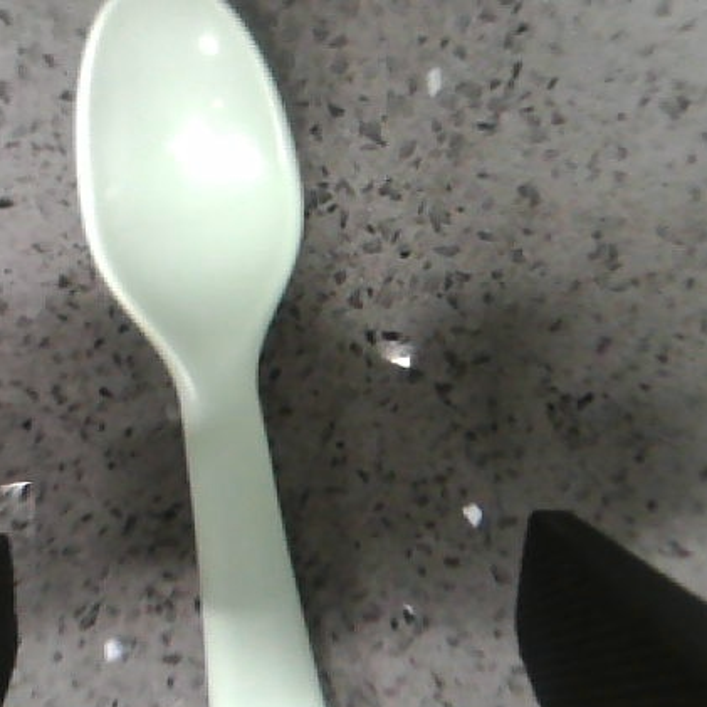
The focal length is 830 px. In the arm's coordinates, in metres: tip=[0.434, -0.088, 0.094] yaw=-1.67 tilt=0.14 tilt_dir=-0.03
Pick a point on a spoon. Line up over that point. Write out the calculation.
Spoon: at (187, 160)
Spot straight below the gripper: (264, 541)
Gap right in the picture ≈ -0.013 m
Gap up in the picture ≈ 0.058 m
Picture right, in the arm's axes = (cos(yaw), sin(yaw)) = (cos(-1.67), sin(-1.67)) = (-0.099, -0.995)
Picture up, in the arm's axes = (-sin(yaw), cos(yaw)) = (0.995, -0.099)
Move = gap right × picture right + gap up × picture up = -0.013 × (-0.099, -0.995) + 0.058 × (0.995, -0.099) = (0.059, 0.007) m
New position = tip + move = (0.434, -0.088) + (0.059, 0.007) = (0.493, -0.081) m
Distance to move = √(0.059² + 0.007²) = 0.059 m
Lined up to begin with (within 0.02 m)? 0.059 ≥ 0.02, so no
